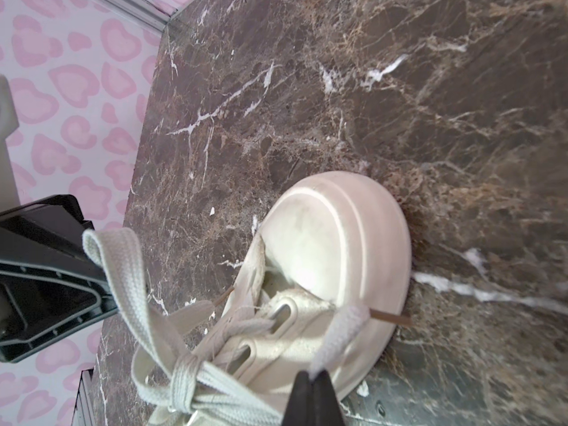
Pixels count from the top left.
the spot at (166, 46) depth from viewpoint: 22.9 inches
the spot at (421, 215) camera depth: 5.9 inches
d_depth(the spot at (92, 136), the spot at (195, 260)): 11.8 inches
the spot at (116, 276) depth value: 5.5 inches
